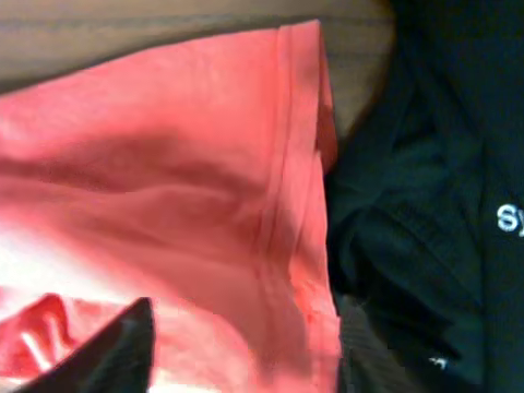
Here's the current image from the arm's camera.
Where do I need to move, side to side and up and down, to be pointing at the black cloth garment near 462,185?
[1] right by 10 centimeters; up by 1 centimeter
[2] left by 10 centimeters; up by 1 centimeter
1
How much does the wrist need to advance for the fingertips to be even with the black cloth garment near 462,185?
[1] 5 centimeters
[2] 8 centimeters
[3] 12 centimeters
2
